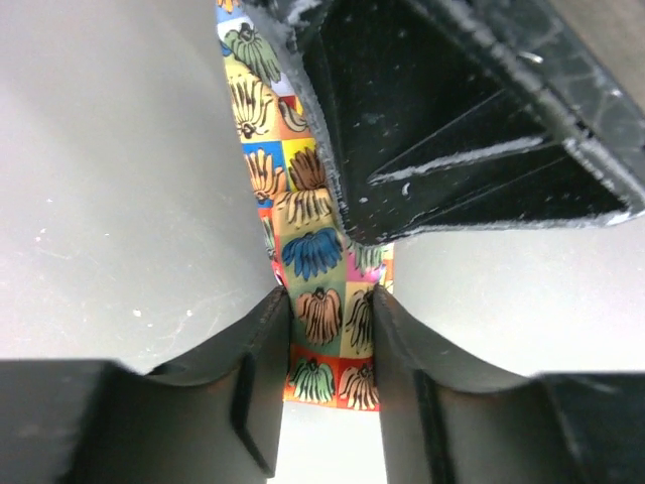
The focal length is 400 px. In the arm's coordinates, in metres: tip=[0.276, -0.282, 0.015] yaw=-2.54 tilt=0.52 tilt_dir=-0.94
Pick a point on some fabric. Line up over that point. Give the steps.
Fabric: at (328, 272)
Going straight down, the gripper lands at: (330, 293)
Offset right in the image ≈ 0.001 m
Offset up in the image ≈ 0.017 m
Image right, in the arm's axes = (cos(yaw), sin(yaw)) = (cos(-2.54), sin(-2.54)) = (-0.824, -0.566)
Image up, in the arm's axes = (-sin(yaw), cos(yaw)) = (0.566, -0.824)
Move = offset right * image right + offset up * image up = 0.001 * (-0.824, -0.566) + 0.017 * (0.566, -0.824) = (0.009, -0.015) m
Goal = tip + move = (0.276, -0.282) + (0.009, -0.015) = (0.285, -0.297) m
Distance to move = sqrt(0.009^2 + (-0.015)^2) = 0.017 m
Lined up to begin with (within 0.02 m)? 0.017 < 0.02, so yes
